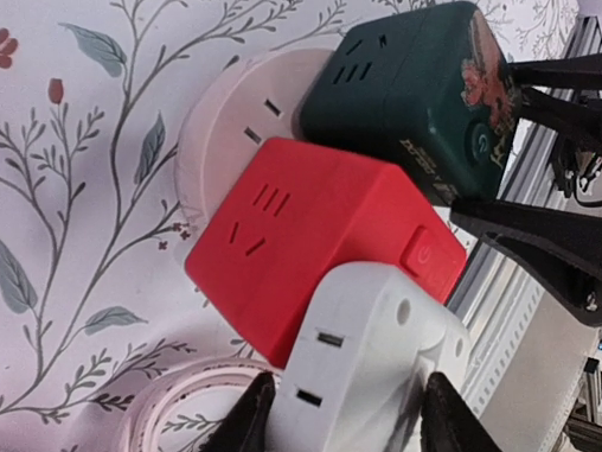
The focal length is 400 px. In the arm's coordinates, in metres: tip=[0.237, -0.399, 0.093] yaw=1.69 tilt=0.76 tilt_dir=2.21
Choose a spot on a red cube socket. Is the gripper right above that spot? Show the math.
Red cube socket: at (311, 208)
Spot straight below the gripper: (349, 393)
Gap right in the image: about 0.003 m
Gap up in the image: about 0.045 m
Image right, in the arm's axes = (cos(yaw), sin(yaw)) = (cos(1.69), sin(1.69)) = (-0.119, 0.993)
Image up, in the arm's axes = (-sin(yaw), cos(yaw)) = (-0.993, -0.119)
Move = gap right * image right + gap up * image up = 0.003 * (-0.119, 0.993) + 0.045 * (-0.993, -0.119) = (-0.045, -0.002) m
New position = tip + move = (0.237, -0.399) + (-0.045, -0.002) = (0.192, -0.401) m
Length of the move = sqrt((-0.045)^2 + (-0.002)^2) = 0.045 m
Lined up (within 0.02 m)? 0.045 >= 0.02, so no
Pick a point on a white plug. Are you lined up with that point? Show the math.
White plug: at (373, 338)
Spot straight below the gripper: (349, 393)
Gap right in the image: about -0.006 m (measured parallel to the ground, though from here the point appears right of the landing spot)
Gap up in the image: about 0.024 m
Image right, in the arm's axes = (cos(yaw), sin(yaw)) = (cos(1.69), sin(1.69)) = (-0.119, 0.993)
Image up, in the arm's axes = (-sin(yaw), cos(yaw)) = (-0.993, -0.119)
Move = gap right * image right + gap up * image up = -0.006 * (-0.119, 0.993) + 0.024 * (-0.993, -0.119) = (-0.023, -0.009) m
New position = tip + move = (0.237, -0.399) + (-0.023, -0.009) = (0.214, -0.408) m
Length of the move = sqrt((-0.023)^2 + (-0.009)^2) = 0.025 m
Lined up (within 0.02 m)? 0.025 >= 0.02, so no
